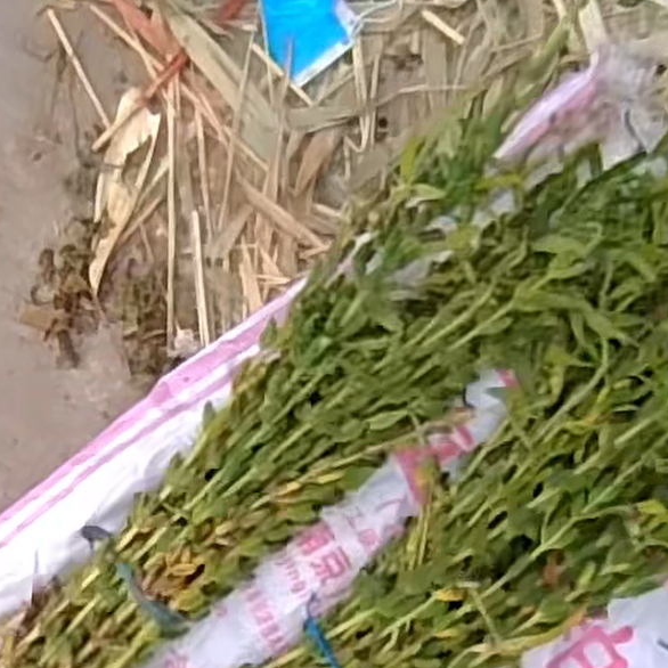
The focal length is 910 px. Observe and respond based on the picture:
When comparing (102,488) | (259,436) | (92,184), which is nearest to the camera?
(259,436)

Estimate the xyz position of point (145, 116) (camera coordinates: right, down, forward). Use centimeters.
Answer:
(-21.2, -24.0, 101.9)

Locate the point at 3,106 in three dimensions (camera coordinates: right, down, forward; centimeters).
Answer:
(-38.4, -26.2, 104.4)

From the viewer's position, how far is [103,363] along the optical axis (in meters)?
0.994

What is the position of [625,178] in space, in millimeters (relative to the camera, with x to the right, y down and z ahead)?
(284, -150, 953)

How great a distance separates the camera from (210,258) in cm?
99.9

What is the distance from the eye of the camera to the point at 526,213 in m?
0.979

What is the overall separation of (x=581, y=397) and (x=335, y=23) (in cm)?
48.0

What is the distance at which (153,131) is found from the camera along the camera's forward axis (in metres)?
1.017

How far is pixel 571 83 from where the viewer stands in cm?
97.8

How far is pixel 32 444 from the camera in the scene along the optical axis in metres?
0.981

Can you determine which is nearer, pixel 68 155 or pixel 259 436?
pixel 259 436

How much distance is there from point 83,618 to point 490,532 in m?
0.398

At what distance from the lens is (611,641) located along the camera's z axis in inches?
36.96

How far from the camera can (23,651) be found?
84.3 centimetres

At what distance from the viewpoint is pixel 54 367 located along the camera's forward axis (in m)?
0.992

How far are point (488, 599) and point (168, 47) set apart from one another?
26.80 inches

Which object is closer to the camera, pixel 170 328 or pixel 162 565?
pixel 162 565

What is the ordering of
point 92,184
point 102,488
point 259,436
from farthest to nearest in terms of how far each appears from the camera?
1. point 92,184
2. point 102,488
3. point 259,436

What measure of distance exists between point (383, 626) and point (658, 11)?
689 mm

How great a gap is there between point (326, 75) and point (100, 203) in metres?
0.286

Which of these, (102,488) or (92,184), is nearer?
(102,488)

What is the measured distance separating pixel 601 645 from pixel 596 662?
0.018 metres
